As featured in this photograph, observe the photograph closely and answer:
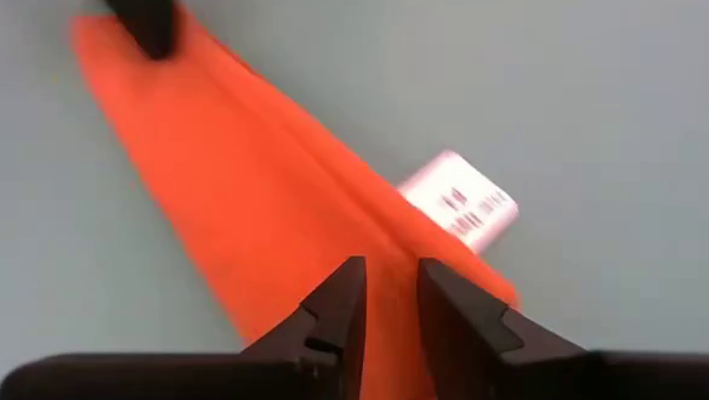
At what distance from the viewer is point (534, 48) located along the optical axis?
0.750ft

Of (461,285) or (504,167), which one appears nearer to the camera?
(461,285)

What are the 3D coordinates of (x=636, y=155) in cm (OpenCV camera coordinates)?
(14.0, -2.2, 19.3)

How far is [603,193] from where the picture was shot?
18.6 cm

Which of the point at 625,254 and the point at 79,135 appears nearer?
the point at 625,254

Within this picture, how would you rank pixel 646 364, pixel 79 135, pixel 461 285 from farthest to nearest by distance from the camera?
1. pixel 79 135
2. pixel 461 285
3. pixel 646 364

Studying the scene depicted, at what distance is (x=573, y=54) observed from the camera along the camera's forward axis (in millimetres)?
224

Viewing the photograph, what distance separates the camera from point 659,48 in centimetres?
21.7

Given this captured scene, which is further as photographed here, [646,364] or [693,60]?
[693,60]

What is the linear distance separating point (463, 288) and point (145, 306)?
172 mm

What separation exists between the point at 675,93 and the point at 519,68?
0.08 meters

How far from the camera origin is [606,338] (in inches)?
6.20

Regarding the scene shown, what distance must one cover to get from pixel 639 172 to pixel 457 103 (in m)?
0.10

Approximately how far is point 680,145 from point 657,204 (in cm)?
3.8

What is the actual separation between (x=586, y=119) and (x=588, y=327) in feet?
0.36

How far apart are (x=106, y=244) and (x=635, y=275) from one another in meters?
0.26

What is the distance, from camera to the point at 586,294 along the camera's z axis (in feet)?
0.54

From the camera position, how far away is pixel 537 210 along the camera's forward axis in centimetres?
18.6

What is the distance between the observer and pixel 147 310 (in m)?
0.19

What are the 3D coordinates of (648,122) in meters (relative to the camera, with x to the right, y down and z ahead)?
(0.151, -0.040, 0.199)

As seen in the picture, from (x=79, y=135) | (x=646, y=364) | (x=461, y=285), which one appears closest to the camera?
(x=646, y=364)

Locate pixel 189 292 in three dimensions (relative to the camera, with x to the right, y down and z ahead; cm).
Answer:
(-8.3, 4.6, 19.4)

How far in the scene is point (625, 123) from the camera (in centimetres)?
20.1
